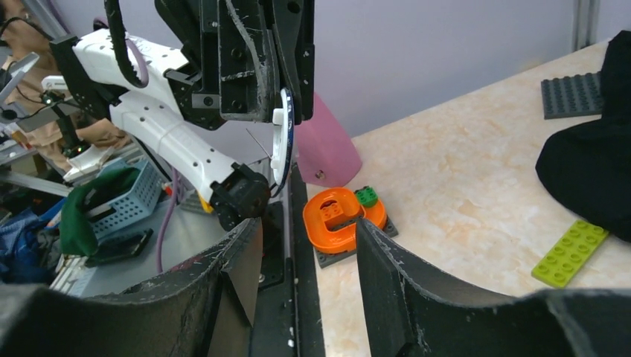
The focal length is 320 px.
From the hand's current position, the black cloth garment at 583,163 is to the right.
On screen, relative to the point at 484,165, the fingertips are lower.
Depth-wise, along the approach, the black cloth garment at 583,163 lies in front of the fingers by 0.196 meters.
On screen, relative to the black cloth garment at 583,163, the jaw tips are lower.
